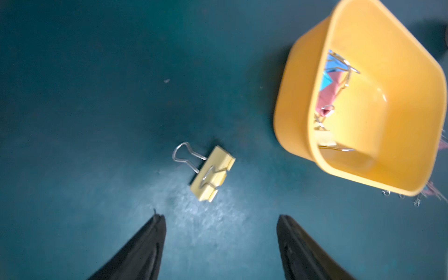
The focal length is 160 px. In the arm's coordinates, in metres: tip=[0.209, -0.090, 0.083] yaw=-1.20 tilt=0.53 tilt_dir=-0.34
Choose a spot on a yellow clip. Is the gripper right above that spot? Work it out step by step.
Yellow clip: pixel (213, 173)
Where the gripper would land: (197, 183)
Error right in the picture: about 0.016 m
Error up in the picture: about 0.010 m
Picture right, in the arm's axes = (cos(yaw), sin(yaw)) = (cos(-1.20), sin(-1.20)) = (0.362, -0.932)
Picture up, in the arm's axes = (-sin(yaw), cos(yaw)) = (0.932, 0.362)
Move = error right * picture right + error up * picture up = 0.016 * (0.362, -0.932) + 0.010 * (0.932, 0.362) = (0.015, -0.011) m
Goal = tip + move = (0.209, -0.090) + (0.015, -0.011) = (0.224, -0.101) m
Length of the move = sqrt(0.015^2 + (-0.011)^2) = 0.019 m
Lined up (within 0.02 m)? 0.019 < 0.02, so yes
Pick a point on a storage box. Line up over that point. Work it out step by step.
Storage box: pixel (303, 109)
Where the gripper would land: (197, 183)
Error right in the picture: about 0.083 m
Error up in the picture: about 0.069 m
Picture right, in the arm's axes = (cos(yaw), sin(yaw)) = (cos(-1.20), sin(-1.20)) = (0.362, -0.932)
Picture up, in the arm's axes = (-sin(yaw), cos(yaw)) = (0.932, 0.362)
Move = error right * picture right + error up * picture up = 0.083 * (0.362, -0.932) + 0.069 * (0.932, 0.362) = (0.094, -0.052) m
Goal = tip + move = (0.209, -0.090) + (0.094, -0.052) = (0.303, -0.142) m
Length of the move = sqrt(0.094^2 + (-0.052)^2) = 0.107 m
Lined up before the move (within 0.02 m)? 0.107 >= 0.02, so no
